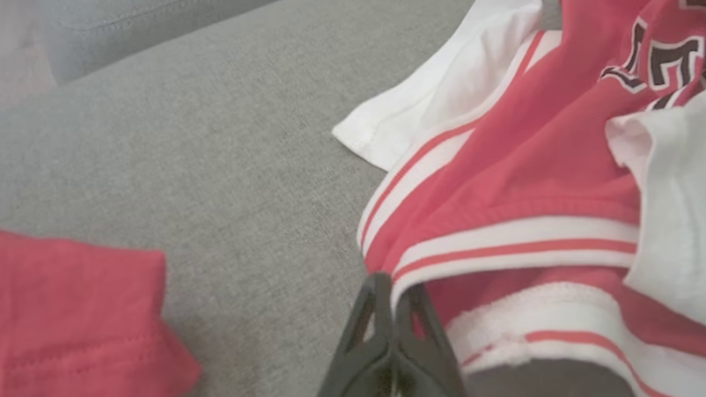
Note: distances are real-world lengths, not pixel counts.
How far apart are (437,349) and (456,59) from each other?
6.11 inches

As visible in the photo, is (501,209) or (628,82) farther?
(628,82)

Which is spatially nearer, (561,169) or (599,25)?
(561,169)

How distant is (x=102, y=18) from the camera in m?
0.46

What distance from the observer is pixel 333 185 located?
0.618 feet

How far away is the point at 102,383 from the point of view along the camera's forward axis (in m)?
0.11

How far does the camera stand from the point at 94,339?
11.7cm

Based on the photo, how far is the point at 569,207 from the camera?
11.4 centimetres

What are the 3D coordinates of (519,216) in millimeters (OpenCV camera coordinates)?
(45, 5, 113)

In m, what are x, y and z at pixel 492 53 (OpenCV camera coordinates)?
(0.063, -0.065, 0.195)

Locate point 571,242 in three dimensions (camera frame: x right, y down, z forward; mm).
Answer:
(58, 11, 108)

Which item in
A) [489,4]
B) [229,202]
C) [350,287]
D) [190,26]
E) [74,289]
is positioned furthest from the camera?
[190,26]

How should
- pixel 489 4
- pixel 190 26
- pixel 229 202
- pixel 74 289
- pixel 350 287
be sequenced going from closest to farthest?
1. pixel 74 289
2. pixel 350 287
3. pixel 229 202
4. pixel 489 4
5. pixel 190 26

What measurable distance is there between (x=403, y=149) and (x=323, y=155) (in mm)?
37

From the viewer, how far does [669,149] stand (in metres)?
0.12

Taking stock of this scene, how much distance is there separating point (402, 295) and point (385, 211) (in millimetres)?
56

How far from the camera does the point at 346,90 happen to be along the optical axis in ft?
0.76

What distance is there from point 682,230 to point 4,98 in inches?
51.88

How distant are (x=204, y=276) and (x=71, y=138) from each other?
13.9cm

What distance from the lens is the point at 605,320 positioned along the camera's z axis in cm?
9.6

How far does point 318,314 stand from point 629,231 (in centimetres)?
10.2

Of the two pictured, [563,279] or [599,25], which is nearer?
[563,279]

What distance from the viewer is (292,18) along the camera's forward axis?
0.30 metres
